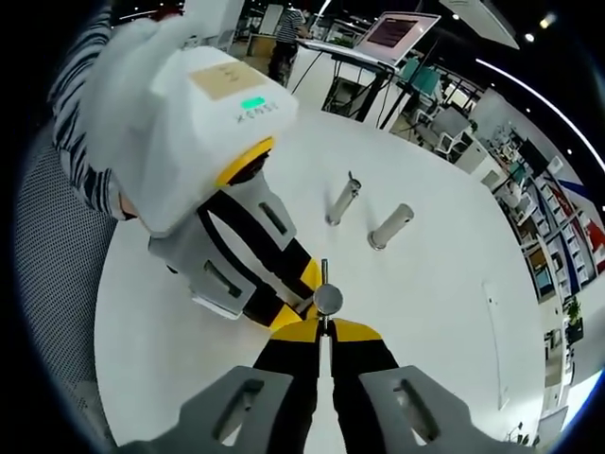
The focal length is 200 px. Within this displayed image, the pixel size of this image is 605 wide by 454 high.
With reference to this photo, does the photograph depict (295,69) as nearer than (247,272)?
No

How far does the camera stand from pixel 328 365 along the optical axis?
5.77 inches

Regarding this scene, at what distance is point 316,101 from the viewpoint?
1.62 m

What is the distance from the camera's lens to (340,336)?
0.09 metres

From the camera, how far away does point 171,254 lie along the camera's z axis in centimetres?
7.9

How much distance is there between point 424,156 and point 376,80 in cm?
34.2

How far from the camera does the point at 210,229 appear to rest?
98 mm

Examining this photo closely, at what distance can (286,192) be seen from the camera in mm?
241

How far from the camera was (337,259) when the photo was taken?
210 mm

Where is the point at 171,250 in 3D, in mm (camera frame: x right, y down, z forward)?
(-70, 9, 79)

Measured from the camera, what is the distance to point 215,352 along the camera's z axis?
0.409 ft

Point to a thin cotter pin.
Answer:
[324, 270]

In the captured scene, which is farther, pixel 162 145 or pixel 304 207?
pixel 304 207

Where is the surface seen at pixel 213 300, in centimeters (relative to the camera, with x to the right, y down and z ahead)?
(-5.5, 3.7, 9.3)

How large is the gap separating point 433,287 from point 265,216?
0.24 m

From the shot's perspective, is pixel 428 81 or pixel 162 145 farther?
pixel 428 81

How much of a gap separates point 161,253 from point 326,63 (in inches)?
77.55

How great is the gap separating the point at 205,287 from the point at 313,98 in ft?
6.50
